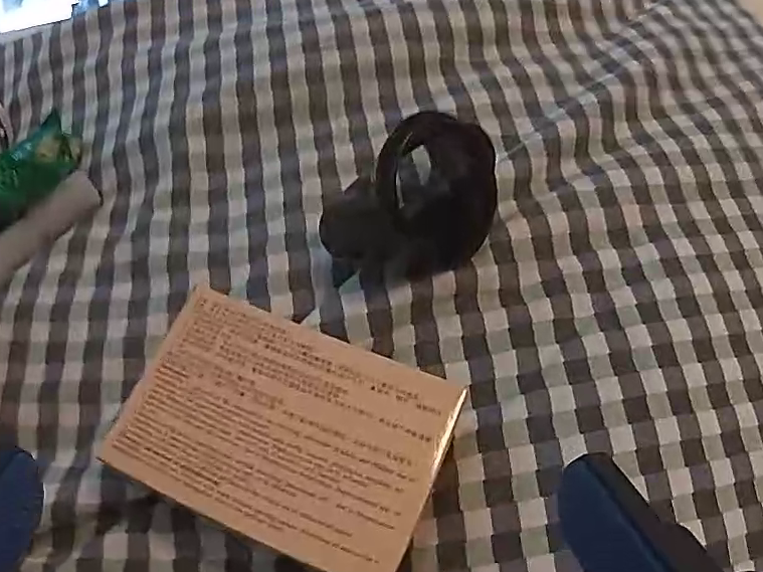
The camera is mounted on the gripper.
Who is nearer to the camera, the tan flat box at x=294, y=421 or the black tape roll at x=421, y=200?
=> Closer: the tan flat box
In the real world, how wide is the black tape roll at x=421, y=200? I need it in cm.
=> Close to 7.1 cm.
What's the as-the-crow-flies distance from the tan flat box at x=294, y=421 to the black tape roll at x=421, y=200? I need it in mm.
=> ~95 mm
